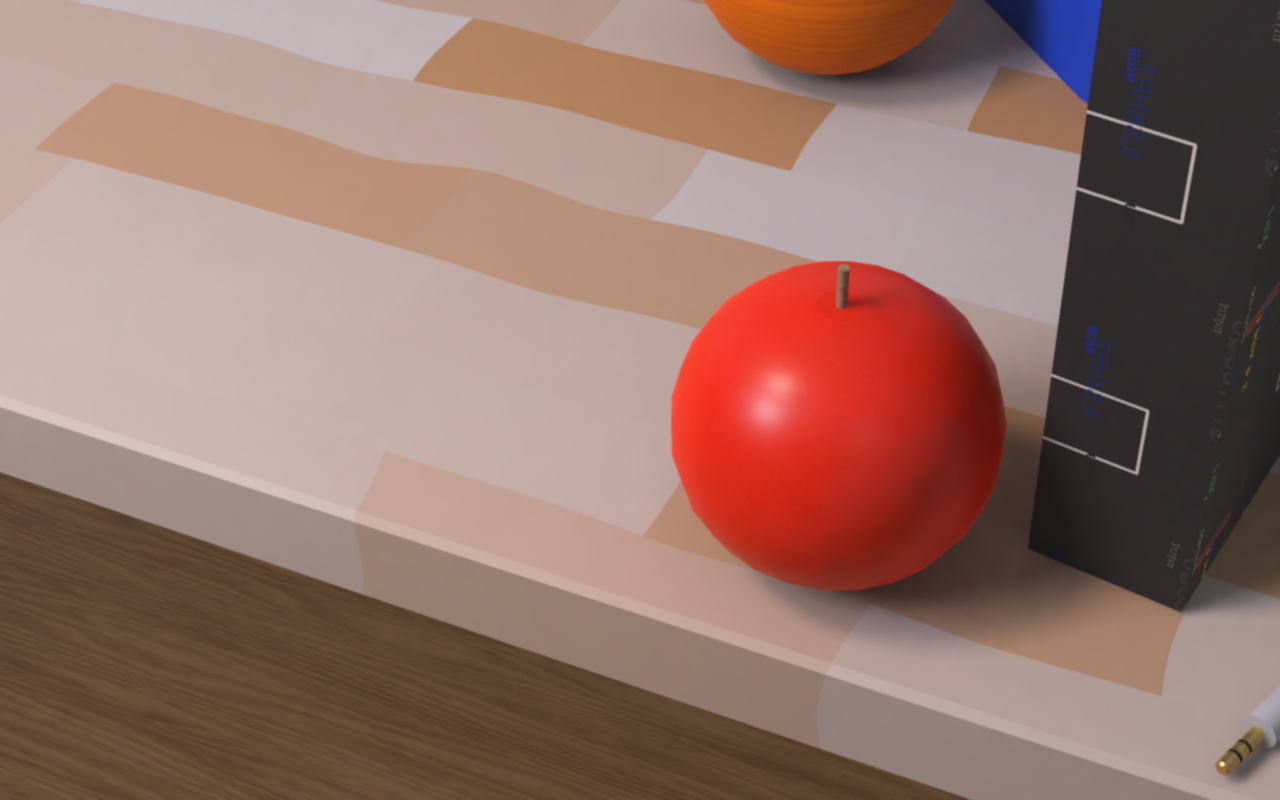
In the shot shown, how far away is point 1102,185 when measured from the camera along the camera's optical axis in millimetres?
407

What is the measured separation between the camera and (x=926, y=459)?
1.409 feet

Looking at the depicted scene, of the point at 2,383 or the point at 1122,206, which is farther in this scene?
the point at 2,383

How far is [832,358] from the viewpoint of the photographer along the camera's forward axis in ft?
1.410

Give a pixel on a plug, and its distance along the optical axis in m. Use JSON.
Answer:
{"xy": [1255, 734], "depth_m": 0.430}

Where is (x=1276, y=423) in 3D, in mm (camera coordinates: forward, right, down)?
(480, 149, 5)

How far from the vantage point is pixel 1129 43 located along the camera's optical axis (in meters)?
0.384

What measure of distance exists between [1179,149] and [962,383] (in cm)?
7.2

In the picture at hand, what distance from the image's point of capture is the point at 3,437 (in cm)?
54.0

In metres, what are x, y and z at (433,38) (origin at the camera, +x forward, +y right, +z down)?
(0.657, -0.066, -0.116)

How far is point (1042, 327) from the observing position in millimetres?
540

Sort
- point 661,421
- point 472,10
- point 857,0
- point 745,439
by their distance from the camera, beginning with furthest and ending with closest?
point 472,10, point 857,0, point 661,421, point 745,439

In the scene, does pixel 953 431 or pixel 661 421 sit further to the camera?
pixel 661 421

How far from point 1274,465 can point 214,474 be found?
260 mm

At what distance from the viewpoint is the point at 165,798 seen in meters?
1.442

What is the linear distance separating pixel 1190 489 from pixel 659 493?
127mm

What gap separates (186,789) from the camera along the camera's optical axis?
144.7 centimetres

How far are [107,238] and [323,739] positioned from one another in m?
0.944
